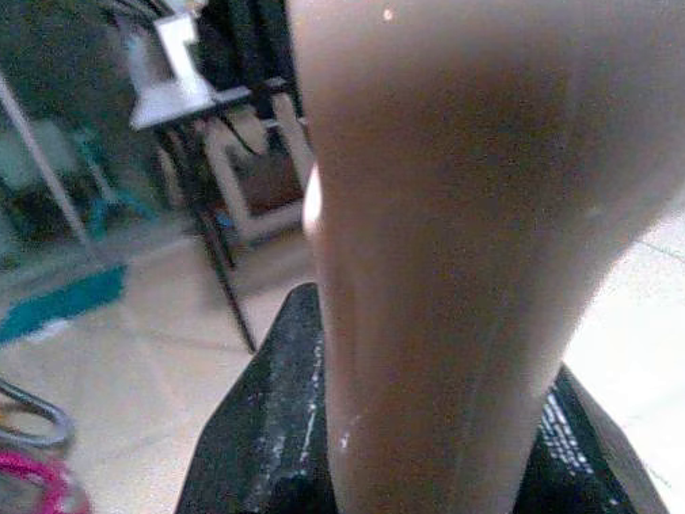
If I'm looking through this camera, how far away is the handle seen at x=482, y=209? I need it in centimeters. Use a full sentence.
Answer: The handle seen at x=482, y=209 sits 5.6 centimeters from the camera.
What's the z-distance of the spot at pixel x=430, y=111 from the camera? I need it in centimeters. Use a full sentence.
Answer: The spot at pixel x=430, y=111 sits 5.3 centimeters from the camera.
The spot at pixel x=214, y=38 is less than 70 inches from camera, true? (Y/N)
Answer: Y
